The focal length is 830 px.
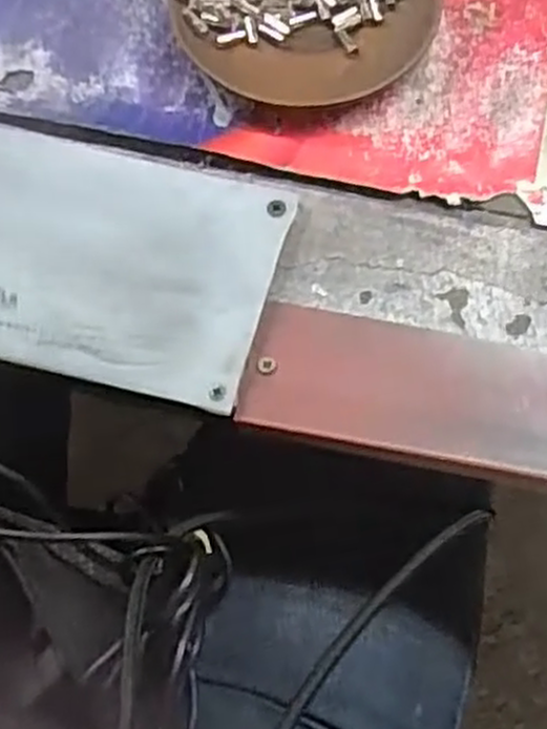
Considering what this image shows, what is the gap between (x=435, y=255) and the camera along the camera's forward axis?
1.113 feet

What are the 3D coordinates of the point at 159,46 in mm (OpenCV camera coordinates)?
(-50, -143, 373)

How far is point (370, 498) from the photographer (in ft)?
1.294

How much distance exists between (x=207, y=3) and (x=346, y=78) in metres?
0.070

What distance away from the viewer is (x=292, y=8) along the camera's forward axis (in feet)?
1.192

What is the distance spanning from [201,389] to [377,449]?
0.234 feet

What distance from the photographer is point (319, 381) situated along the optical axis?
0.329m

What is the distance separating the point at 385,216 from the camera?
34.6cm

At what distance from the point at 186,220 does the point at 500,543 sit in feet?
2.155

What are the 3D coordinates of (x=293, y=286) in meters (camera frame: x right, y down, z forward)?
(0.009, -0.033, 0.342)

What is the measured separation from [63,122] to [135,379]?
0.398ft

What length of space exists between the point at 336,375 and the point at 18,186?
6.05 inches

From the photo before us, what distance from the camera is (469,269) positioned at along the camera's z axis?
0.336 metres

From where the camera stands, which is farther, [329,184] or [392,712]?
[392,712]

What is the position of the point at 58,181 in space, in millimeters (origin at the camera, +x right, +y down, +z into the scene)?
(-87, -77, 358)

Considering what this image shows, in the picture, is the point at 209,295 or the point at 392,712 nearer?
the point at 209,295

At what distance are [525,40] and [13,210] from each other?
23.4 cm

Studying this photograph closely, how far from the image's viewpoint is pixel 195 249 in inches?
13.39

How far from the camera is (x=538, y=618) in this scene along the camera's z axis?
879mm

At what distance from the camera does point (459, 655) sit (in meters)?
0.417
